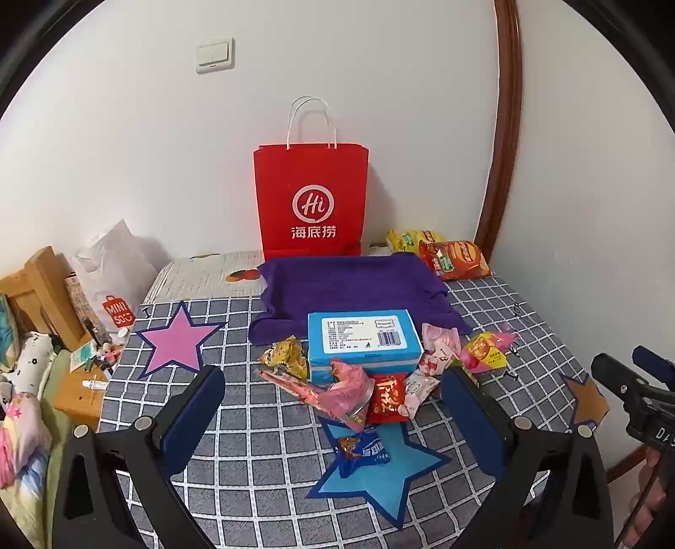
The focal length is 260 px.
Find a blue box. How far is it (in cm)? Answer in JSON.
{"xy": [380, 342], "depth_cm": 34.7}
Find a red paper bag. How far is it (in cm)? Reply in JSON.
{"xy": [310, 187], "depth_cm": 48.4}
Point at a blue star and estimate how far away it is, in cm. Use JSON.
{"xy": [383, 485], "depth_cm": 23.4}
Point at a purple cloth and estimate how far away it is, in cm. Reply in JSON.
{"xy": [303, 286], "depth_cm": 53.3}
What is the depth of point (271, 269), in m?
0.526
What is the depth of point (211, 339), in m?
0.408
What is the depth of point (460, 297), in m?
0.525
